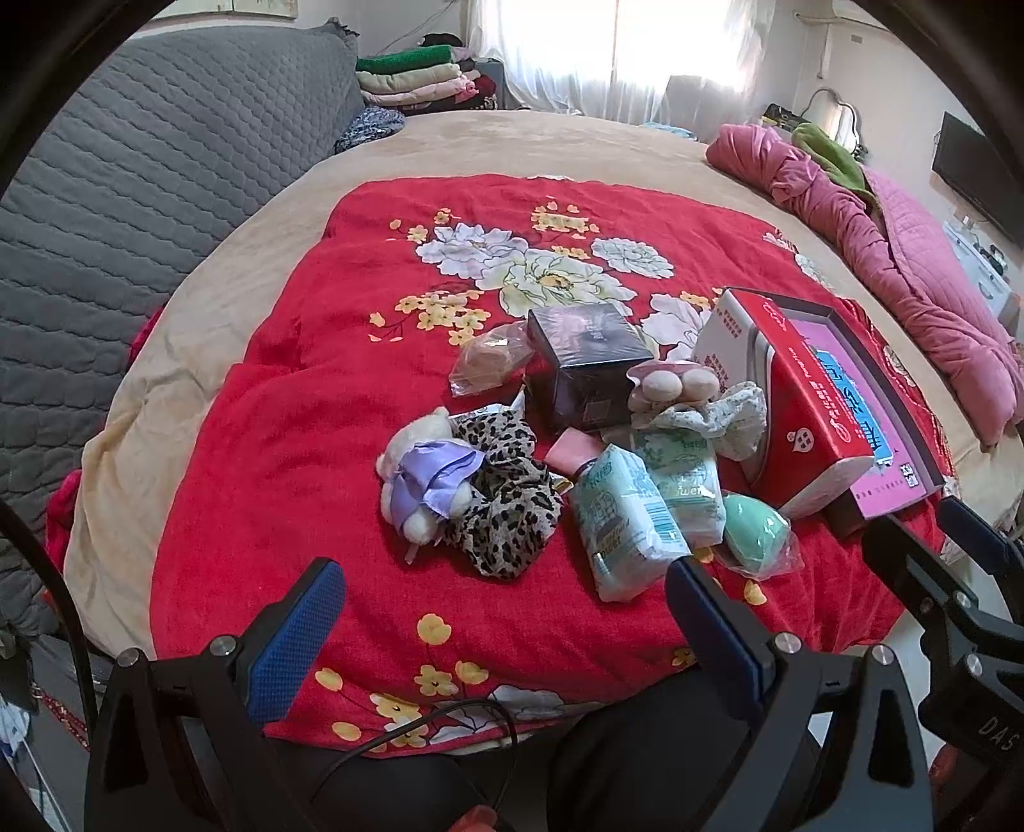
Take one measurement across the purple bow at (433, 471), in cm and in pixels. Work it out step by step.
Actual span ≈ 5.6 cm
Endpoints: (399, 528), (453, 441)
Span in pixels = √((453 - 399)² + (528 - 441)²) = 102 px
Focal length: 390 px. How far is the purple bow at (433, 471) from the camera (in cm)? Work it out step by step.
Distance = focal length · actual span / span in pixels = 390 · 5.6 / 102 = 21.4 cm
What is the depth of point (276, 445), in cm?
26.8
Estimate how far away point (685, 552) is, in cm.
18.1
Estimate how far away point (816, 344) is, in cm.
38.4
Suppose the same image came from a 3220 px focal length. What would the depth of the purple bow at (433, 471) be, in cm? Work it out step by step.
Distance = focal length · actual span / span in pixels = 3220 · 5.6 / 102 = 176.8 cm
